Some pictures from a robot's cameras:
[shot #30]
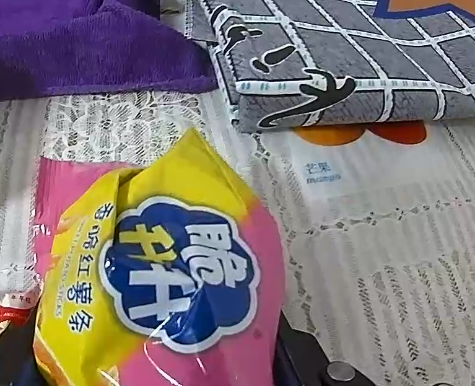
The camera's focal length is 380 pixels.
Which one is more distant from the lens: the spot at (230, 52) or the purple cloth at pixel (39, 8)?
the purple cloth at pixel (39, 8)

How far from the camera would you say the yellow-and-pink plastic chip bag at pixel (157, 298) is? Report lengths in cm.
7.5 centimetres

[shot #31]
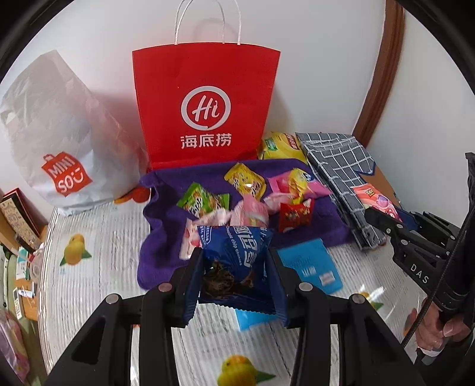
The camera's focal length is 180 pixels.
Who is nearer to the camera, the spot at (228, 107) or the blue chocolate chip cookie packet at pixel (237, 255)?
the blue chocolate chip cookie packet at pixel (237, 255)

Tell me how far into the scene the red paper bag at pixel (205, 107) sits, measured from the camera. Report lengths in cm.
26.8 centimetres

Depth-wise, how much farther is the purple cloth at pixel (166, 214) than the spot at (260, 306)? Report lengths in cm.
20.3 centimetres

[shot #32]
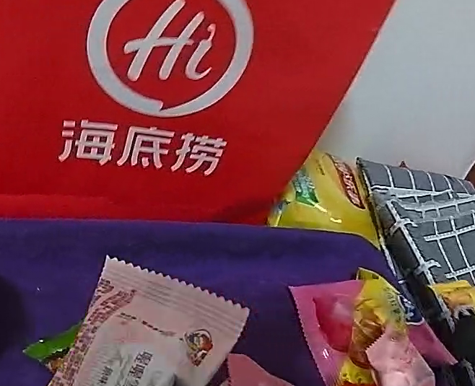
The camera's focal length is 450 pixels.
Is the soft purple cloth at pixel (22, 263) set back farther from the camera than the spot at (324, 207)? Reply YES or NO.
NO

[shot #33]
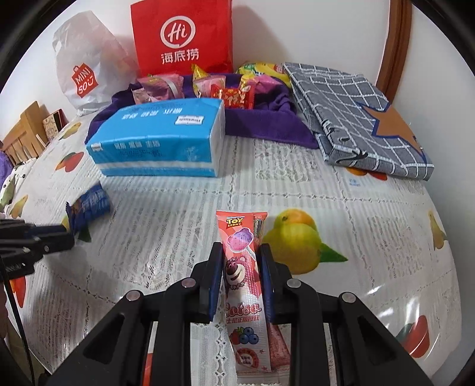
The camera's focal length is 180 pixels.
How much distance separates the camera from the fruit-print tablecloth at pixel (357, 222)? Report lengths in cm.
15.9 centimetres

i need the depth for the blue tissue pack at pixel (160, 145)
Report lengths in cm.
15.1 centimetres

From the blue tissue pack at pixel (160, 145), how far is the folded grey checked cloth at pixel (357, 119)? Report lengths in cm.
31.5 centimetres

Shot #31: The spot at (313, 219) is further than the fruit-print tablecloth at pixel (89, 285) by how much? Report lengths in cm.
12.7 centimetres

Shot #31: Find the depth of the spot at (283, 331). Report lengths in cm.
20.8 centimetres

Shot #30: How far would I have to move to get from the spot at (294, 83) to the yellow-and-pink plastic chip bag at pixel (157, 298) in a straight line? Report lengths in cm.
10.6 centimetres

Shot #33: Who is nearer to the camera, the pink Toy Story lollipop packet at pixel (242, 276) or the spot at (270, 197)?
the pink Toy Story lollipop packet at pixel (242, 276)

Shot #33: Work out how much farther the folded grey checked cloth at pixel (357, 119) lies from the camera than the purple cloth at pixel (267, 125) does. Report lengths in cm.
3.7 centimetres

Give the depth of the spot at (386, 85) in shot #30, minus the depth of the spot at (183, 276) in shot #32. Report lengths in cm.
-13.0 centimetres

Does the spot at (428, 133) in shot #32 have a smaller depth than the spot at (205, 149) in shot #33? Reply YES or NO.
NO

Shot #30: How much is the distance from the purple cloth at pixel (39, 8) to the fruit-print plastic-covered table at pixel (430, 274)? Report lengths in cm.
28.5 centimetres

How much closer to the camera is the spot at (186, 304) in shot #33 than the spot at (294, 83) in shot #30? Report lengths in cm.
8.1 centimetres

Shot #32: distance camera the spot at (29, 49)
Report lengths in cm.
18.3 centimetres

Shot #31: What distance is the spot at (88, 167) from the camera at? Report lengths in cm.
22.4 centimetres

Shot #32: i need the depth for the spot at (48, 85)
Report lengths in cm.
19.9 centimetres

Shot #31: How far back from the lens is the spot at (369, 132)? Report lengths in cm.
50.2 centimetres

